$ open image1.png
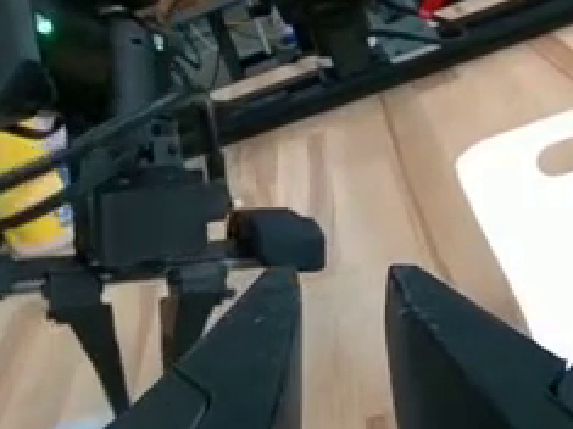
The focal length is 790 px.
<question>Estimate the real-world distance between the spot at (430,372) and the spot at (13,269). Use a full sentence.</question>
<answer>Measured point to point, the spot at (430,372) and the spot at (13,269) are 308 mm apart.</answer>
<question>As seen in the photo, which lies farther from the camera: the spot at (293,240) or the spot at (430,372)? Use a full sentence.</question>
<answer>In terms of distance to the camera, between the spot at (293,240) and the spot at (430,372) the larger belongs to the spot at (293,240).</answer>
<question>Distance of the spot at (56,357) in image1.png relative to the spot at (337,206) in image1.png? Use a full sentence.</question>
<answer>distance from the spot at (337,206) in image1.png to the spot at (56,357) in image1.png is roughly 216 mm</answer>
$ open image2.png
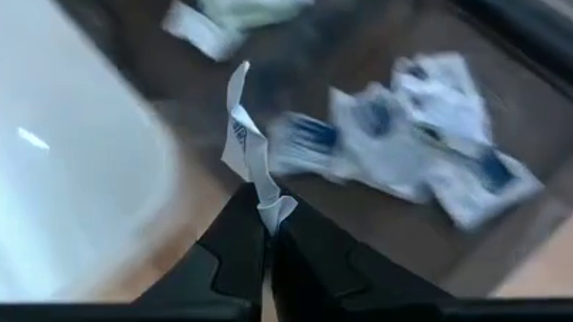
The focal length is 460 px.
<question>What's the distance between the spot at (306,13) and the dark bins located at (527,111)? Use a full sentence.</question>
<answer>The vector from the spot at (306,13) to the dark bins located at (527,111) has a length of 141 mm.</answer>
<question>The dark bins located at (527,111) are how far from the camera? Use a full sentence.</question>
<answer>The distance between the lens and the dark bins located at (527,111) is 276 mm.</answer>
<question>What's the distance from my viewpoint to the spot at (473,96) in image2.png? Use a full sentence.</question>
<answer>The distance from the camera to the spot at (473,96) in image2.png is 263 mm.</answer>
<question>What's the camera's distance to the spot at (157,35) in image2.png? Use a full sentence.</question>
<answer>The distance between the lens and the spot at (157,35) in image2.png is 301 mm.</answer>
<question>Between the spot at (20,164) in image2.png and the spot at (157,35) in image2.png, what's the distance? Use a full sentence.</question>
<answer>The distance from the spot at (20,164) in image2.png to the spot at (157,35) in image2.png is 123 mm.</answer>
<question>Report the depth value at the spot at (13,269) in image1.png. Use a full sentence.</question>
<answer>Judging by eye, the spot at (13,269) in image1.png is 360 mm from the camera.</answer>
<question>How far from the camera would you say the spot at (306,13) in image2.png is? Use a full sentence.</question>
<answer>In camera coordinates, the spot at (306,13) in image2.png has a depth of 298 mm.</answer>
